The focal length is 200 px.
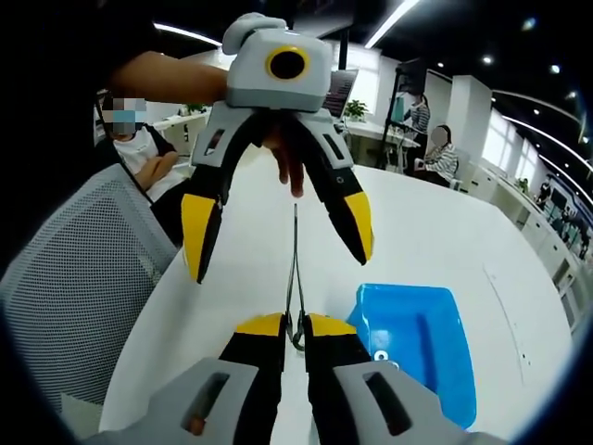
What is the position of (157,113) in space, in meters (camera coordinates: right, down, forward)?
(-2.630, -2.115, 2.506)

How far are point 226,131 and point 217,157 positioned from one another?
2.2 centimetres

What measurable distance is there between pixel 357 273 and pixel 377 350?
112 millimetres

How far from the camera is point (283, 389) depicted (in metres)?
0.130

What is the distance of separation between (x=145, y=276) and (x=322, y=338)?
0.836 ft

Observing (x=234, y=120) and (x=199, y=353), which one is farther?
(x=199, y=353)

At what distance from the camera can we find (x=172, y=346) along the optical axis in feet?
0.468

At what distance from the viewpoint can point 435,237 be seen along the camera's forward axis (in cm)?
34.0

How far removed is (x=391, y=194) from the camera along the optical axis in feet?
1.582

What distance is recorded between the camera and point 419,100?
1312mm

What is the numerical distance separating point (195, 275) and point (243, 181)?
388 millimetres

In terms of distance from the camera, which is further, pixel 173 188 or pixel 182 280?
pixel 173 188

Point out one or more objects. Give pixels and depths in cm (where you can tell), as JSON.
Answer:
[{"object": "grey mesh chair", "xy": [84, 279]}, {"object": "blue container", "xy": [426, 324], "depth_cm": 17.9}]

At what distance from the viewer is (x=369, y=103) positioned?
3232 millimetres

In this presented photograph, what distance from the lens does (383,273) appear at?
0.840ft

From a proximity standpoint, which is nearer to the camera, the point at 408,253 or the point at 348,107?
the point at 408,253

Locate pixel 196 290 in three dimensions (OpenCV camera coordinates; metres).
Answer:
(-0.122, 0.078, 0.205)

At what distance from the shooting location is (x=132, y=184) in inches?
7.40
